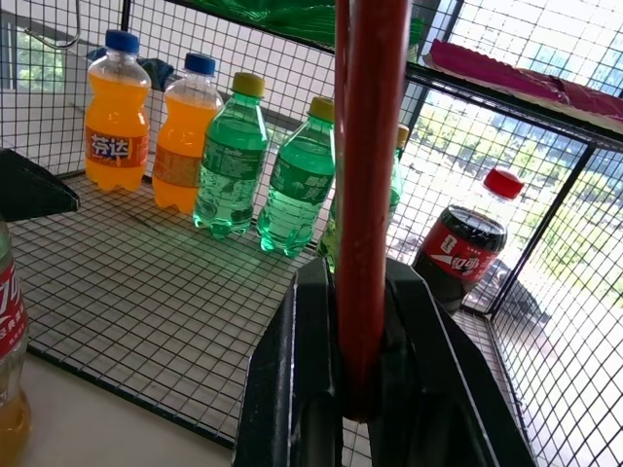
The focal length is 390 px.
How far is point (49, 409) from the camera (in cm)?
20.0
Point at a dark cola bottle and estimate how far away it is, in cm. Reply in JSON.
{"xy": [465, 238], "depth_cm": 32.5}
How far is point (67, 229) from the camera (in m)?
0.339
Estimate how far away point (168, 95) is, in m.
0.383
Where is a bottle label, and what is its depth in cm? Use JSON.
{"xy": [109, 150], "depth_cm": 39.8}
